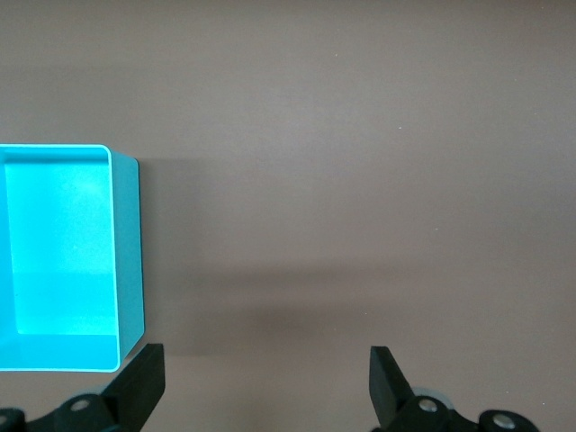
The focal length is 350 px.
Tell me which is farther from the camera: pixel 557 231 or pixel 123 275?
pixel 557 231

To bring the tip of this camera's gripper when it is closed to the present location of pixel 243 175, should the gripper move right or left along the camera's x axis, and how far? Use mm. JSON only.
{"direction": "left", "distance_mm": 67}

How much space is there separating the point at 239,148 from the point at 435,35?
1.160 ft

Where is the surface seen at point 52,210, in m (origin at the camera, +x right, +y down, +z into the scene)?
(-0.397, -0.016, 0.576)

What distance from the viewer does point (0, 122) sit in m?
0.57

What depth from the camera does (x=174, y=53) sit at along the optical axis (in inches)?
21.62

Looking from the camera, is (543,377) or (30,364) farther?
(543,377)

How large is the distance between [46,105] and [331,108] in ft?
1.52

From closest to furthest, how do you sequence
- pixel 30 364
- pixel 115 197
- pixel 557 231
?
pixel 115 197
pixel 30 364
pixel 557 231

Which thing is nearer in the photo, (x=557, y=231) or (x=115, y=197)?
(x=115, y=197)

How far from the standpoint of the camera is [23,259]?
0.58 metres

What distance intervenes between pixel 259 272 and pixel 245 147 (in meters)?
0.21

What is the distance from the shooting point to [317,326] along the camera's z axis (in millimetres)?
593

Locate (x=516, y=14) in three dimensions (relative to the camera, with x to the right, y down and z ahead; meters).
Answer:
(0.347, -0.316, 0.534)

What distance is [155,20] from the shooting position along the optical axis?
1.786ft

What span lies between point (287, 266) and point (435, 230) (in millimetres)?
250

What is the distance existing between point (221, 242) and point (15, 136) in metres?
0.38

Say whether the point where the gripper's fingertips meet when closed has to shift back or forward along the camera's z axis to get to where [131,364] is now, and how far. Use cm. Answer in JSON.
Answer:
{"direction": "back", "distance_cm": 3.3}

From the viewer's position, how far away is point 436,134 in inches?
21.86

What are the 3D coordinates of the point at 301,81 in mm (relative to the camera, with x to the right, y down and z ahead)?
(18, -219, 550)

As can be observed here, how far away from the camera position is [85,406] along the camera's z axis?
102 millimetres

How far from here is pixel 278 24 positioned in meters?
0.54

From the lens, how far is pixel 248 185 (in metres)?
0.57

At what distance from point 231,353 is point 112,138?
412 millimetres

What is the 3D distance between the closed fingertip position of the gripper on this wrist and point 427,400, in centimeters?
8.0

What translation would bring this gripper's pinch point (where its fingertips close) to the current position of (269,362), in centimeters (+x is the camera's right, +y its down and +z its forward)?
(-2.6, 18.4, 43.7)

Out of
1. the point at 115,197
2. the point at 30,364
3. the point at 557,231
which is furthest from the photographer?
the point at 557,231
